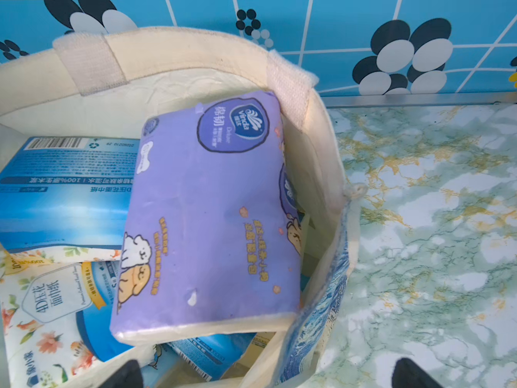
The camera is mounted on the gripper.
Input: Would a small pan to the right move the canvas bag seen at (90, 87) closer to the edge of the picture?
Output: yes
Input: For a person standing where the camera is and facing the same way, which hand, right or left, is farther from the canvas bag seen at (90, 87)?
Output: right
